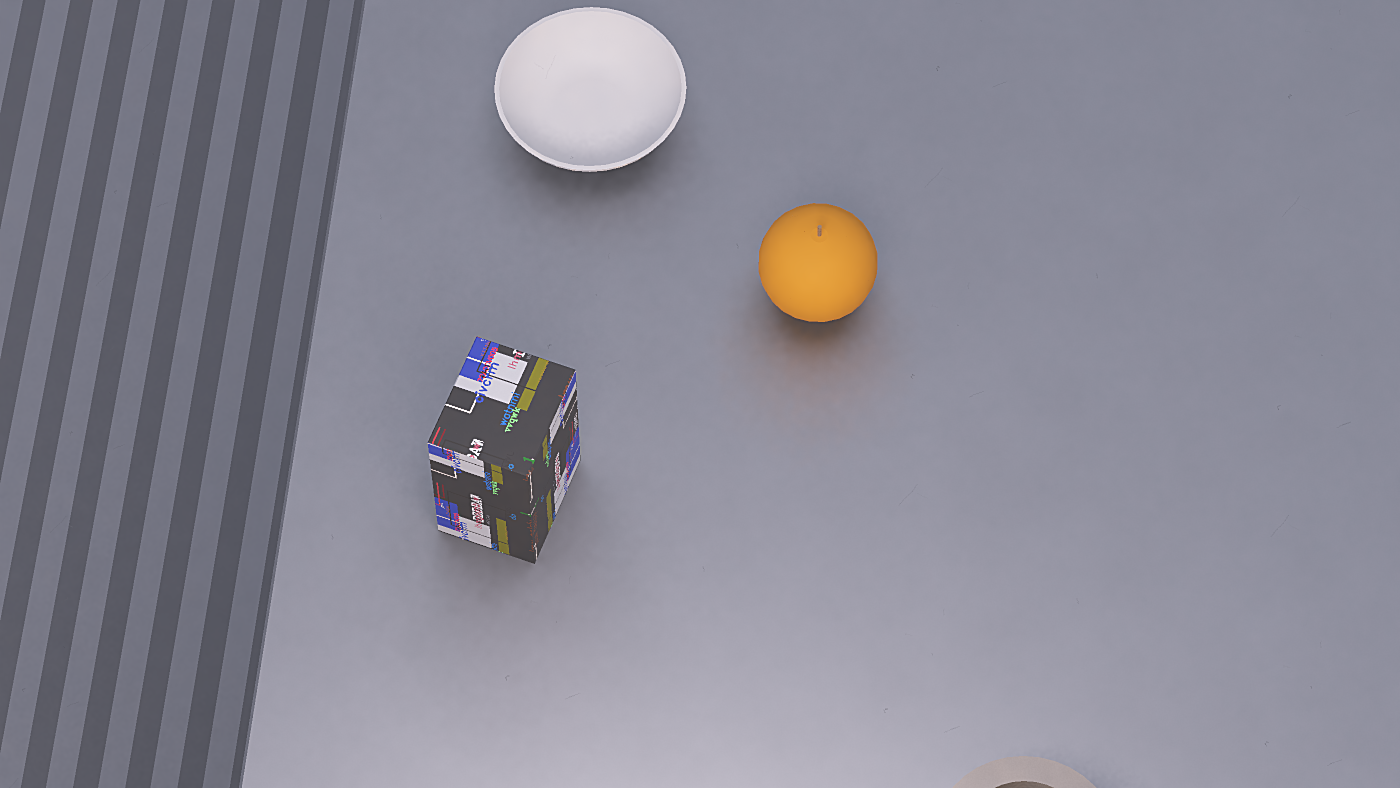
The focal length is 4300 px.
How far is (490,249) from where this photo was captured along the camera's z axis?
272.4 cm

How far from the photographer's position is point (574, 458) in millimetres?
2632

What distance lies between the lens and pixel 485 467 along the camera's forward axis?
2526 millimetres

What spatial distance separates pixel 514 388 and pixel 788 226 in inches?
8.86

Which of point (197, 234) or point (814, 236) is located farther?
point (197, 234)

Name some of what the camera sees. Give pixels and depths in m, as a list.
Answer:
- box [505,449]: 2.523 m

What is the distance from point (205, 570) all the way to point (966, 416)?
0.867 metres

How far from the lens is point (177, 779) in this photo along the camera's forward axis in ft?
10.649

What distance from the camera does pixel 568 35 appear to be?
9.110ft

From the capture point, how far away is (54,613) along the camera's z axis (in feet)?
10.862

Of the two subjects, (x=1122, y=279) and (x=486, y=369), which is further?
(x=1122, y=279)

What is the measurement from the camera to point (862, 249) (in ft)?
8.714

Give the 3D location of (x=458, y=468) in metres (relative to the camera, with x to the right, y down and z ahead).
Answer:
(-0.143, 0.044, 2.541)

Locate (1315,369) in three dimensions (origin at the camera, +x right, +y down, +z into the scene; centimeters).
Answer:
(38.4, -1.5, 268.3)

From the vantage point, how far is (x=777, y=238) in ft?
8.720

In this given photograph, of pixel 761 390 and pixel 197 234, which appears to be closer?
pixel 761 390

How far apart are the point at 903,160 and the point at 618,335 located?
8.74 inches

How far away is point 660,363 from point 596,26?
0.787ft
